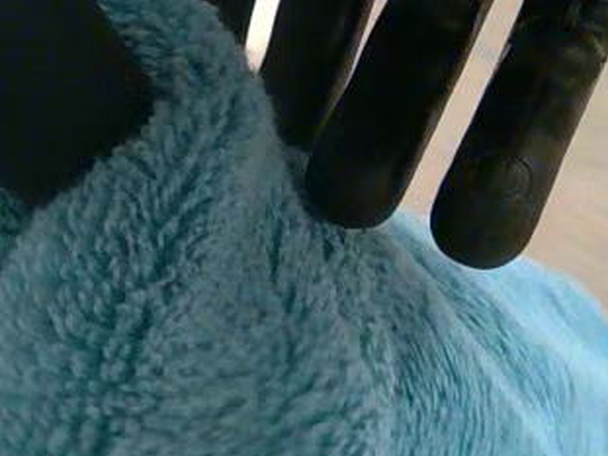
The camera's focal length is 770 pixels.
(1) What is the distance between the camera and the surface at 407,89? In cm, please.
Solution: 12.5 centimeters
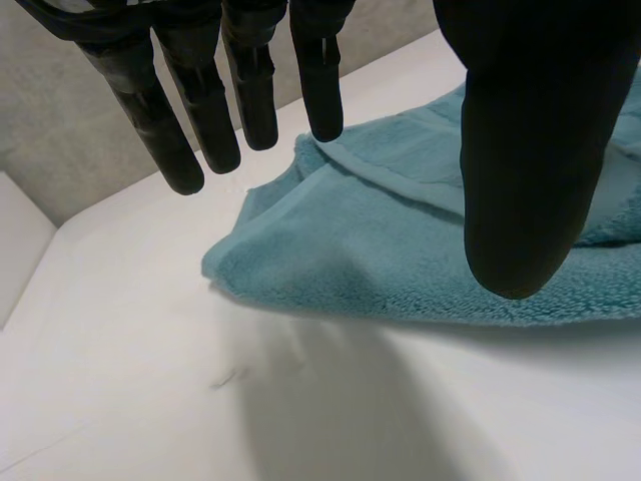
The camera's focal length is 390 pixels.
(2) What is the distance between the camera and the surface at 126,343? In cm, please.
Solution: 33.0 centimeters
